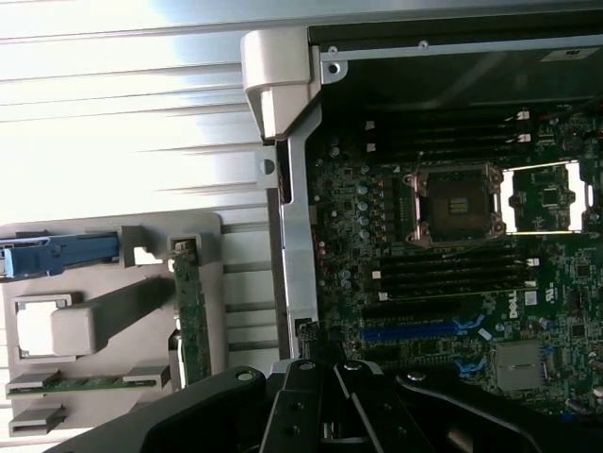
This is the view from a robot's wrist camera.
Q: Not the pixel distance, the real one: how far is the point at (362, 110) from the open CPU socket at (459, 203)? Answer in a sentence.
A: The point at (362, 110) and the open CPU socket at (459, 203) sit about 127 mm from each other.
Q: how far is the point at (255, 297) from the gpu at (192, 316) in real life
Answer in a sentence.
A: The actual distance between the gpu at (192, 316) and the point at (255, 297) is close to 75 mm.
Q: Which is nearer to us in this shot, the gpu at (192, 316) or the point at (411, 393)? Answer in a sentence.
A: For the gpu at (192, 316) versus the point at (411, 393), closer to the camera is the point at (411, 393).
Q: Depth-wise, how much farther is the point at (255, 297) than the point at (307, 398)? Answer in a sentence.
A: Subtracting the depth of the point at (307, 398) from that of the point at (255, 297) gives 283 mm.
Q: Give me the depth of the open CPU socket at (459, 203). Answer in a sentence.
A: The photo places the open CPU socket at (459, 203) at a depth of 351 mm.
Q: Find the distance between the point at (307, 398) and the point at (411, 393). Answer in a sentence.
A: The point at (411, 393) lies at a distance from the point at (307, 398) of about 29 mm.
